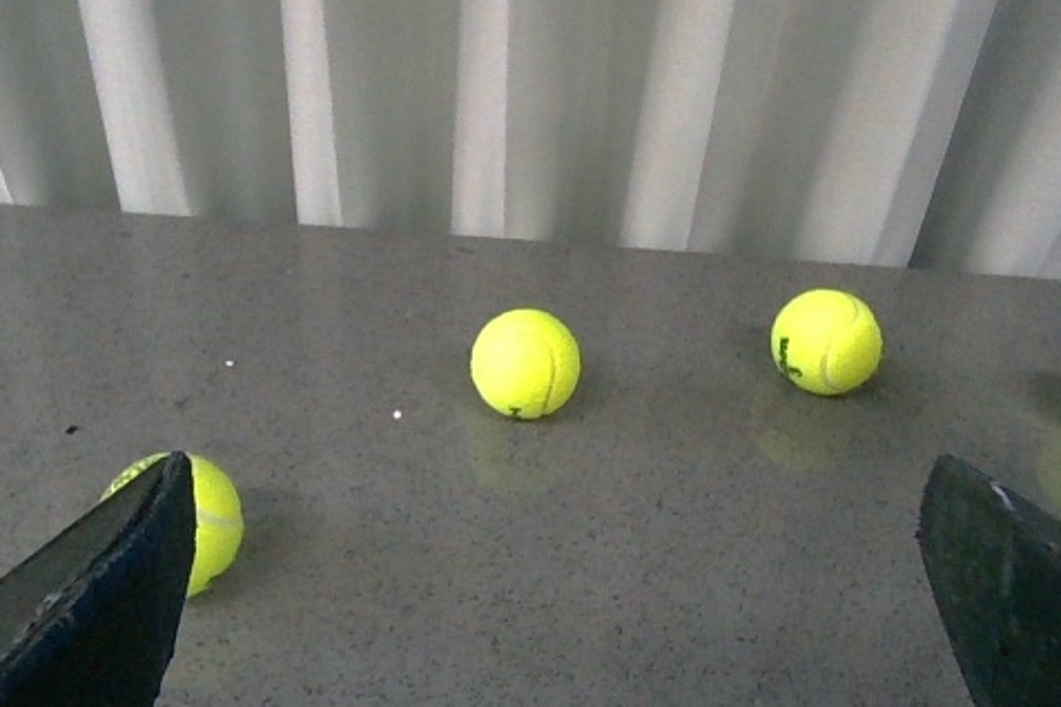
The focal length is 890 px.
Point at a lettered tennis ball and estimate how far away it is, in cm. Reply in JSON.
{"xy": [823, 331], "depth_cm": 57.1}
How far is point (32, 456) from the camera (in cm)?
51.0
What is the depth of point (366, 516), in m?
0.482
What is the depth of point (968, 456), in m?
0.556
